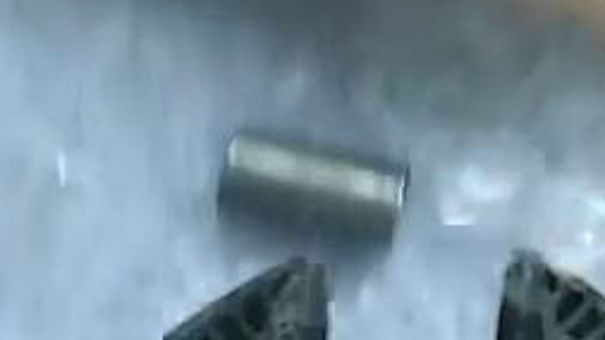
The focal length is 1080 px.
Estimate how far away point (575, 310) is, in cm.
11.5
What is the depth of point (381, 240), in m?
0.201
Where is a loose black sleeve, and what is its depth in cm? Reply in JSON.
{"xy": [316, 187], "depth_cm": 19.9}
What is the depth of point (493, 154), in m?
0.216
